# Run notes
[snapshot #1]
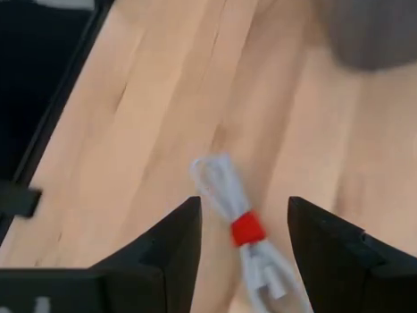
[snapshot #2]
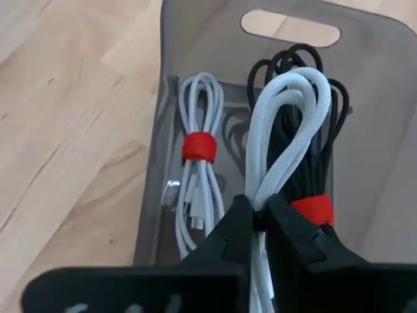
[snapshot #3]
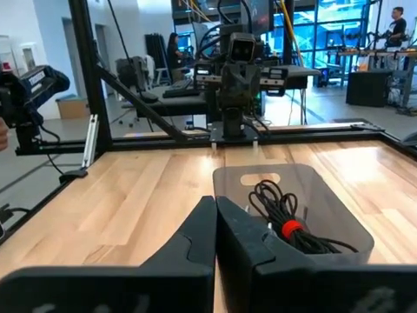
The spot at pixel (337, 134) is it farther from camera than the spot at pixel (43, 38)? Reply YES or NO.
NO
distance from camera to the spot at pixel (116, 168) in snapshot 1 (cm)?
It's roughly 23.0 centimeters from the lens.
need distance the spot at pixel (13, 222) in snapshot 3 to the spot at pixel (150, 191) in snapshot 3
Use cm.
Looks like 23.1 centimeters.
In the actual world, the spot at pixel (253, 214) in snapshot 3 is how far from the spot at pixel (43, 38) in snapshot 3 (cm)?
I'd say 501.4 centimeters.
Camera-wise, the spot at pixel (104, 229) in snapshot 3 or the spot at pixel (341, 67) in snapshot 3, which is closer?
The spot at pixel (104, 229) in snapshot 3 is in front.
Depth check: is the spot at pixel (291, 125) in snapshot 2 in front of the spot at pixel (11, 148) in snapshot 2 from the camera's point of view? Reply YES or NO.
YES
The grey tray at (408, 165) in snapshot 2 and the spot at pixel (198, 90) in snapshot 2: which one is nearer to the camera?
The spot at pixel (198, 90) in snapshot 2 is nearer the lens.
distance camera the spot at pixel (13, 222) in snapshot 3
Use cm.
That's 43.1 centimeters.
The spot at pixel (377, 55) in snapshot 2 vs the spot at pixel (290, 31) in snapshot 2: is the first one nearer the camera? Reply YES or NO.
YES
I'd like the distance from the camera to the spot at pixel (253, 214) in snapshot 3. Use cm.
Estimated at 39.6 centimeters.
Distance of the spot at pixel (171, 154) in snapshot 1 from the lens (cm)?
22.0 centimeters or so.
